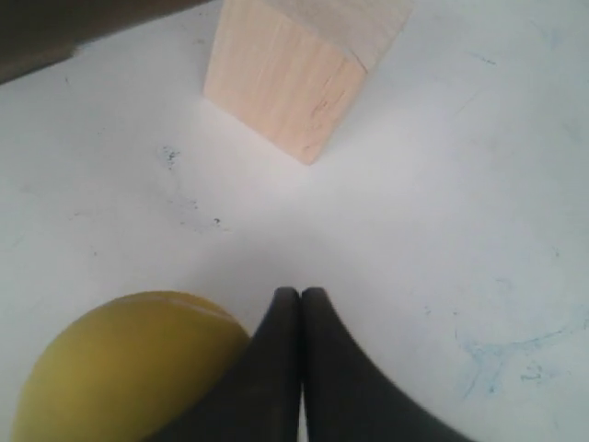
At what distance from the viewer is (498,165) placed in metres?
0.255

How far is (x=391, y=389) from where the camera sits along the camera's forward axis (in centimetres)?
7.2

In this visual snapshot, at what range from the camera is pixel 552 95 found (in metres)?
0.316

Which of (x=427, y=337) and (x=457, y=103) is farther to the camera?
(x=457, y=103)

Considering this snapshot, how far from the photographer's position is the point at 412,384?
0.168 metres

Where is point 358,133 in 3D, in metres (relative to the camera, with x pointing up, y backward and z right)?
(0.034, -0.232, 0.034)

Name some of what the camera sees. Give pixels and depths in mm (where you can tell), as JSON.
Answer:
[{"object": "cube", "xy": [294, 75], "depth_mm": 177}, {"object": "yellow tennis ball", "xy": [121, 369]}]

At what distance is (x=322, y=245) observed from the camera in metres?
0.188

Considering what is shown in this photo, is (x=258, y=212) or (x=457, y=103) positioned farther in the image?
(x=457, y=103)

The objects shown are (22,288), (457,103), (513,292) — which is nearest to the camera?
(22,288)

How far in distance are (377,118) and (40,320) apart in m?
0.180

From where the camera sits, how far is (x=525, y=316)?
7.97 inches

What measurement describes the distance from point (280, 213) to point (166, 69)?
0.088 meters

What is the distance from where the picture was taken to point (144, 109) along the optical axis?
7.72 inches

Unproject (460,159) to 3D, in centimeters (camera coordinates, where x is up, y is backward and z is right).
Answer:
(2.2, -24.7, 9.1)

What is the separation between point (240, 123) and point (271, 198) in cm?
4.1

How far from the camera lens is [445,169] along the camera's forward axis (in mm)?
239

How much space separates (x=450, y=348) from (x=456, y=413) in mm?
24
